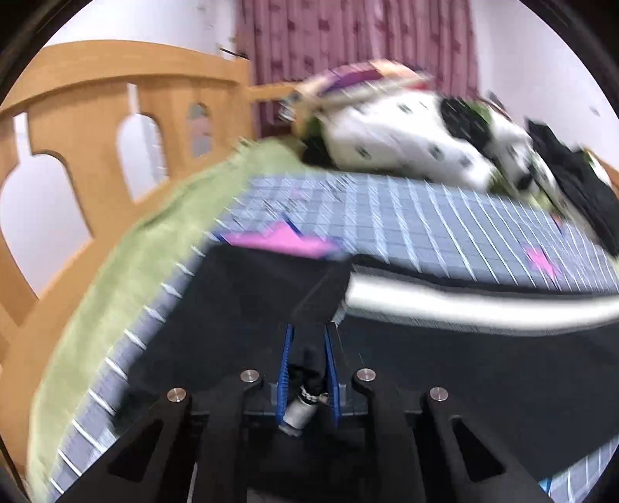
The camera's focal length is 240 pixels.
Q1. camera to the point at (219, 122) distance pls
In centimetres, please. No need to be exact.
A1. Estimated at 66 centimetres.

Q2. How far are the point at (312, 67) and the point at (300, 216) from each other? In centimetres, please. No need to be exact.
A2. They're about 204 centimetres apart.

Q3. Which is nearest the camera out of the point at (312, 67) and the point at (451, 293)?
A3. The point at (451, 293) is closest.

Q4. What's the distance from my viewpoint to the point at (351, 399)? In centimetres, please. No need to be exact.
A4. Somewhere near 7 centimetres.

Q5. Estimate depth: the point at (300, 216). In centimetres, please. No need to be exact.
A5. The camera is 38 centimetres from the point at (300, 216).

